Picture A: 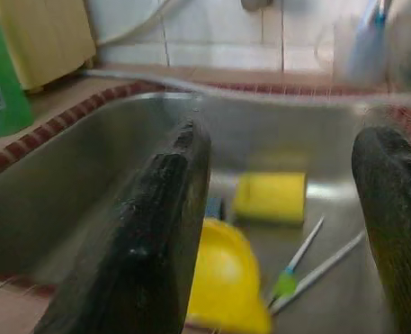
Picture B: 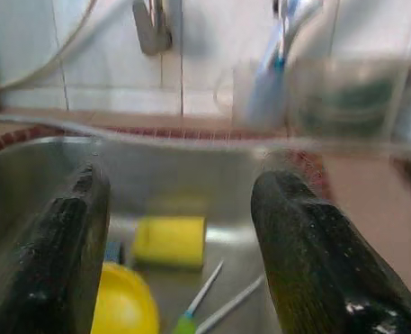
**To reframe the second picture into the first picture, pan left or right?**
left

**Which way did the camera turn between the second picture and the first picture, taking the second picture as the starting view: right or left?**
left

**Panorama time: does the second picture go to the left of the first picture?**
no

